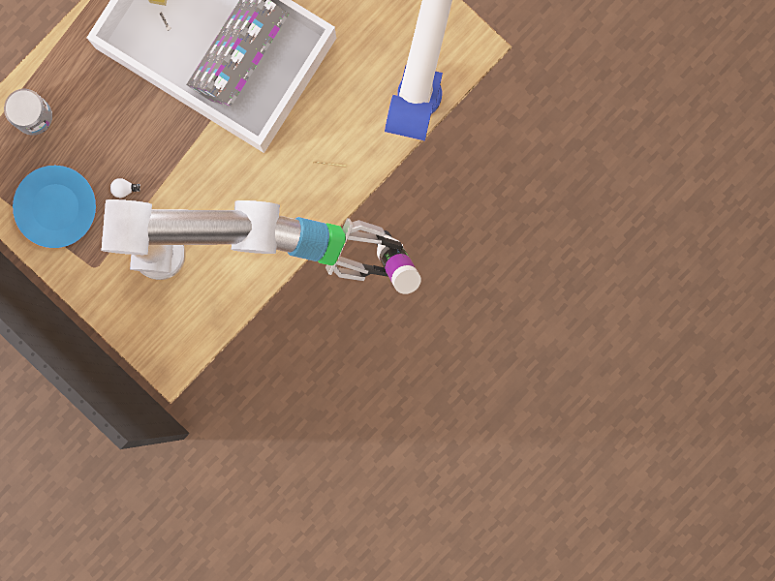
Distance from camera to the plate at (54, 206): does it exceed 8 ft? Yes or no?
yes
How do pixel (622, 405) and the box at (237, 50) compare, which is closer to the camera?
the box at (237, 50)
How far back from the lens is the can at (28, 111)?
12.8 ft
Can you tell me which is farther away, pixel (10, 262) or the bottle at (398, 267)?
pixel (10, 262)
Distance of pixel (659, 444) from the lens?
16.1 ft
Pixel (299, 69) — depth?
13.2 ft
